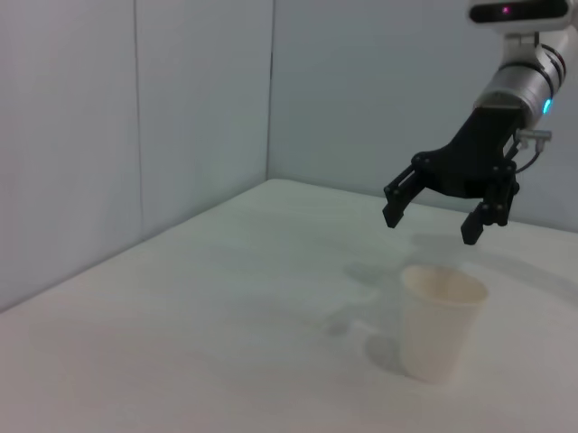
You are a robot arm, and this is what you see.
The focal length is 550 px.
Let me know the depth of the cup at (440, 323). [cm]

43.9 centimetres.

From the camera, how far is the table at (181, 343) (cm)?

48.6 centimetres.

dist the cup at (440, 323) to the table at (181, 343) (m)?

0.220 metres.

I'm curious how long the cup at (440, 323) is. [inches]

3.8 inches.

